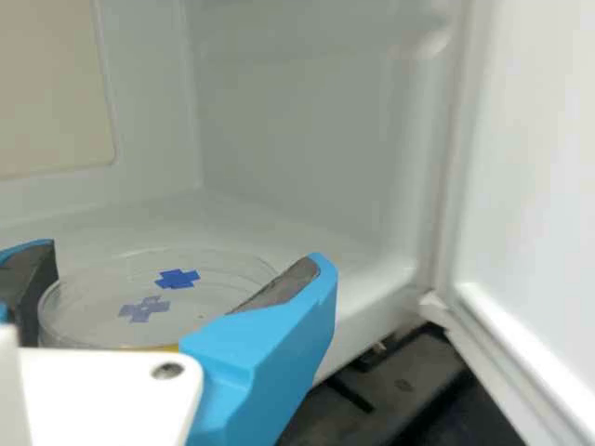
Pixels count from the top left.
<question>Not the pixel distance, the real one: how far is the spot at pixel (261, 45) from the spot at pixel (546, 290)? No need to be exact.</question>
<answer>27 centimetres</answer>
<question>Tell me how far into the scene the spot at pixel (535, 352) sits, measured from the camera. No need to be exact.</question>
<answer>17 centimetres</answer>
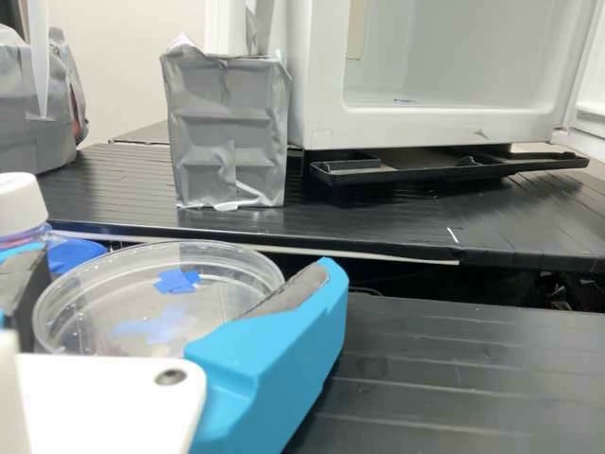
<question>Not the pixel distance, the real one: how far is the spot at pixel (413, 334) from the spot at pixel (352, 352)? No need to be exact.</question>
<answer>3 centimetres</answer>
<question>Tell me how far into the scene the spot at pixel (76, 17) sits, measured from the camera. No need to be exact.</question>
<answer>90 centimetres</answer>
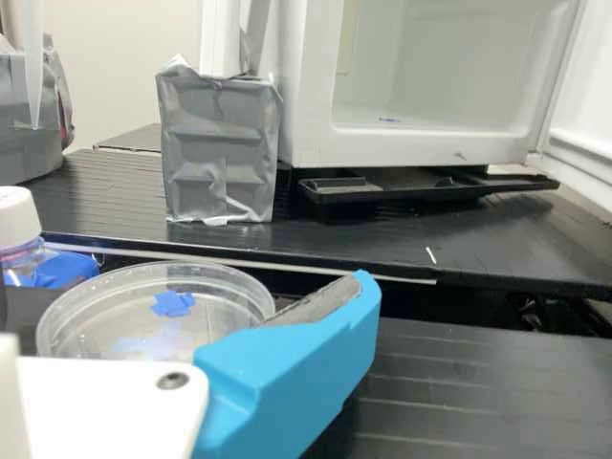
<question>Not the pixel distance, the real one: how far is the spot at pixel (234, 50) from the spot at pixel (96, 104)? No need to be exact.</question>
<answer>75 centimetres</answer>
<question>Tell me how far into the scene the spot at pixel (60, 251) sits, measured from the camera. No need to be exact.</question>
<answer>28 centimetres</answer>
